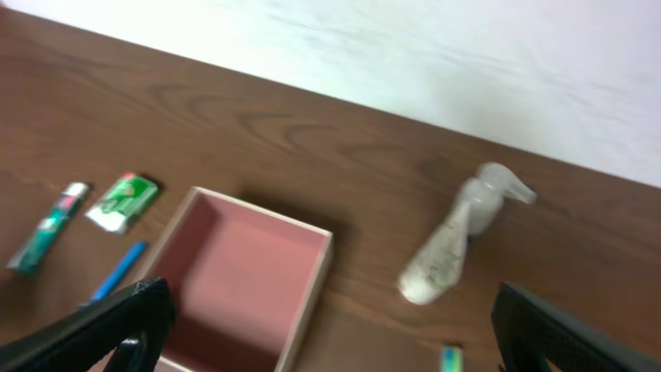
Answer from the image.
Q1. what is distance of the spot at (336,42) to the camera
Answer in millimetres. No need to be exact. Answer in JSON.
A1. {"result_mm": 522}

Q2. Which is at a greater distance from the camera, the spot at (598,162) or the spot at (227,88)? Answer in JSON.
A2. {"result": "spot at (227,88)"}

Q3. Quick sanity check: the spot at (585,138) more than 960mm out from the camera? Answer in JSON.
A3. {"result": false}

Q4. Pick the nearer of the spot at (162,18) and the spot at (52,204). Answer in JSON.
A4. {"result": "spot at (52,204)"}

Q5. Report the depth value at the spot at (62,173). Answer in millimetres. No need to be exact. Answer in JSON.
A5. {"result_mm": 568}

